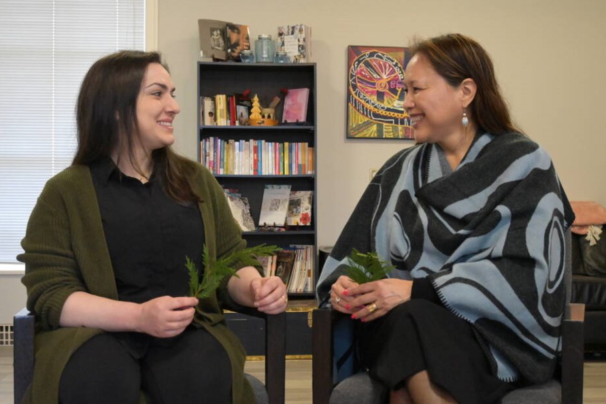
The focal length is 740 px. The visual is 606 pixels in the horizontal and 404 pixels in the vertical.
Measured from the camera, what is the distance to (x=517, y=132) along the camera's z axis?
2115 millimetres

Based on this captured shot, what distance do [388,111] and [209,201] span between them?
3346 millimetres

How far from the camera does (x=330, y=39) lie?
5130 millimetres

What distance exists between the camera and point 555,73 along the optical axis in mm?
5329

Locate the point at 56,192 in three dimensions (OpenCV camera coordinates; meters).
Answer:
(-0.62, -0.02, 1.85)

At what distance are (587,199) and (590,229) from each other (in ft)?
1.63

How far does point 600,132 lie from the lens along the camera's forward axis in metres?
5.37

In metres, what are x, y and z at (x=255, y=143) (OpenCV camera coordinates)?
(-0.32, -0.39, 4.88)

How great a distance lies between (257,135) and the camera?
5.05 metres

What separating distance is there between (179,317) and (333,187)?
11.8 ft

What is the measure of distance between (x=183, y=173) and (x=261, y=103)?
3.06 meters

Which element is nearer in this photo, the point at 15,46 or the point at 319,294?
the point at 319,294

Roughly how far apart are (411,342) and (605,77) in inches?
170

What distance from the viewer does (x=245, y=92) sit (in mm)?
4891

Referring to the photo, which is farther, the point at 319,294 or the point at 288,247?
the point at 288,247

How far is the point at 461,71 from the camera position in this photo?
209 centimetres

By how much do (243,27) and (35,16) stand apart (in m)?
1.46

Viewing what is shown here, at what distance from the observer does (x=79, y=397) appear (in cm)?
161

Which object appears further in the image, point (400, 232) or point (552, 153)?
point (552, 153)

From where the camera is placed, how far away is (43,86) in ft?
16.5

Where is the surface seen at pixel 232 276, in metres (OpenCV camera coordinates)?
(-0.19, 0.20, 2.02)
